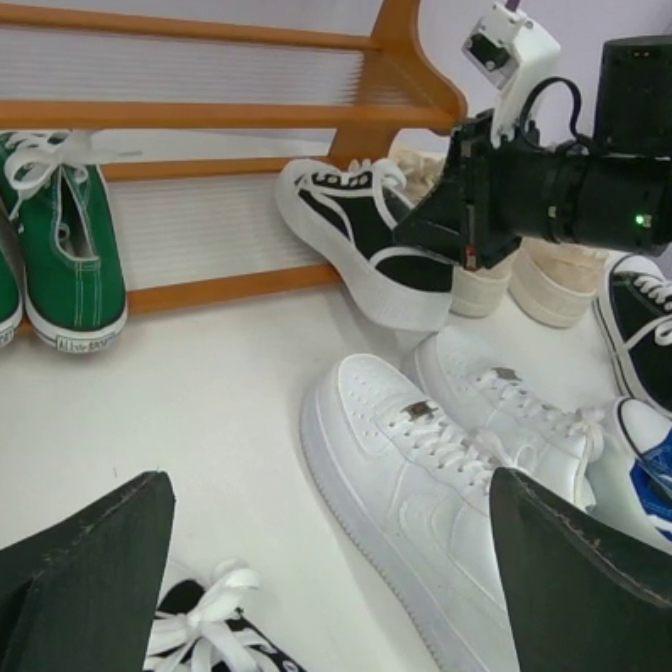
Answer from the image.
(1) If the image centre were the origin and the x-axis pointed right, would the plain white shoe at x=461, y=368's x value be negative or positive?
Solution: positive
(2) Gust hitting the plain white shoe on its centre-facing side: would it move left or right in the photo?
Solution: right
